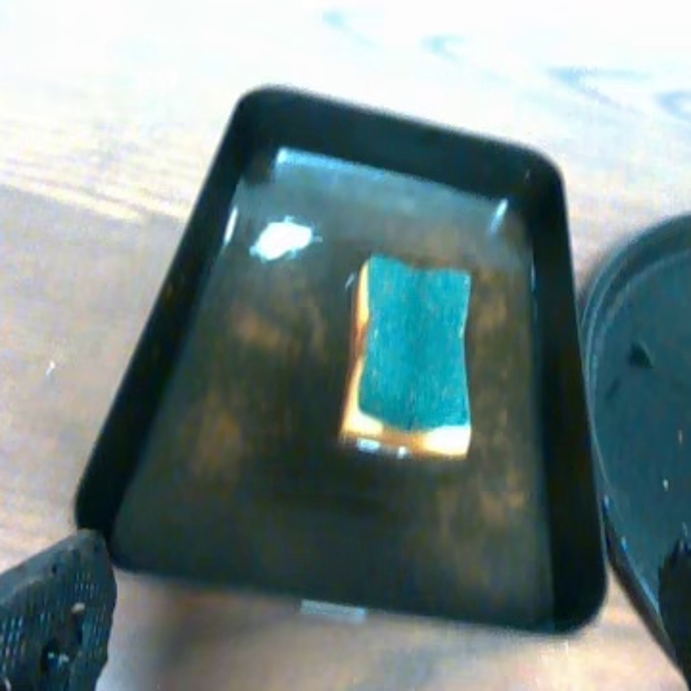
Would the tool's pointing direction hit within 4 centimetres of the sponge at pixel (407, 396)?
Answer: Nope
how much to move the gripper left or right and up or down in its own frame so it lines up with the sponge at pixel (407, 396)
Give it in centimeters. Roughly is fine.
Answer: The alignment correction needed for the sponge at pixel (407, 396) in the gripper's frame is 1 centimetre right and 6 centimetres down.
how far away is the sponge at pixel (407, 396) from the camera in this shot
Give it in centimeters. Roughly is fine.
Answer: The camera is 26 centimetres from the sponge at pixel (407, 396).
